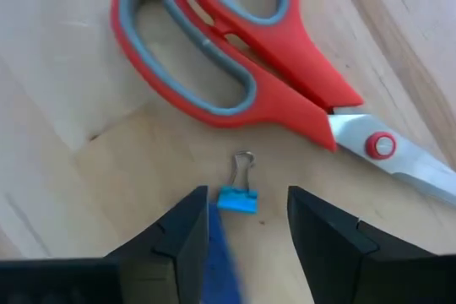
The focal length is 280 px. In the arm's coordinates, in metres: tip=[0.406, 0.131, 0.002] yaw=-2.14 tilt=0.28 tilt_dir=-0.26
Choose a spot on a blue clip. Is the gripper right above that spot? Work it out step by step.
Blue clip: pixel (236, 200)
Spot straight below the gripper: (255, 199)
Offset right in the image: about -0.008 m
Offset up in the image: about 0.000 m
Image right, in the arm's axes = (cos(yaw), sin(yaw)) = (cos(-2.14), sin(-2.14)) = (-0.539, -0.842)
Image up, in the arm's axes = (-sin(yaw), cos(yaw)) = (0.842, -0.539)
Move = offset right * image right + offset up * image up = -0.008 * (-0.539, -0.842) + 0.000 * (0.842, -0.539) = (0.004, 0.007) m
Target = tip + move = (0.406, 0.131) + (0.004, 0.007) = (0.410, 0.138) m
Distance to move = sqrt(0.004^2 + 0.007^2) = 0.008 m
Lined up (within 0.02 m)? 0.008 < 0.02, so yes
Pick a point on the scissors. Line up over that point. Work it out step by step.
Scissors: pixel (247, 62)
Spot straight below the gripper: (255, 199)
Offset right in the image: about -0.004 m
Offset up in the image: about 0.051 m
Image right, in the arm's axes = (cos(yaw), sin(yaw)) = (cos(-2.14), sin(-2.14)) = (-0.539, -0.842)
Image up, in the arm's axes = (-sin(yaw), cos(yaw)) = (0.842, -0.539)
Move = offset right * image right + offset up * image up = -0.004 * (-0.539, -0.842) + 0.051 * (0.842, -0.539) = (0.045, -0.024) m
Target = tip + move = (0.406, 0.131) + (0.045, -0.024) = (0.451, 0.107) m
Distance to move = sqrt(0.045^2 + (-0.024)^2) = 0.051 m
Already lined up (within 0.02 m)? 0.051 >= 0.02, so no
